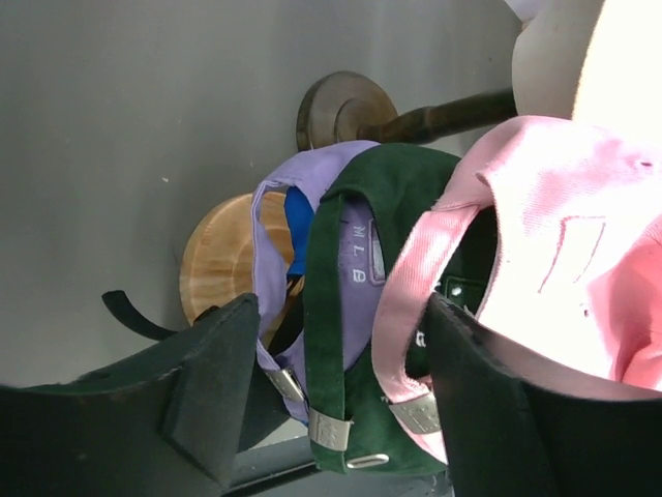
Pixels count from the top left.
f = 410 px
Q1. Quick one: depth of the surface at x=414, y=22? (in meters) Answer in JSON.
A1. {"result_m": 0.531}

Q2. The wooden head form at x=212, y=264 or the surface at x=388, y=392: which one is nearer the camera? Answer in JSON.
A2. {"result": "surface at x=388, y=392"}

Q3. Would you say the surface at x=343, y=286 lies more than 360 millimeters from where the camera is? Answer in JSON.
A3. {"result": false}

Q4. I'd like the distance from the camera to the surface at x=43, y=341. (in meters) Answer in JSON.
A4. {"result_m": 0.259}

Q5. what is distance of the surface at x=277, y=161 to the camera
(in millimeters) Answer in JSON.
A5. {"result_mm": 383}

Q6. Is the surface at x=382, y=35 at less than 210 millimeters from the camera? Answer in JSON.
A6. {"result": false}

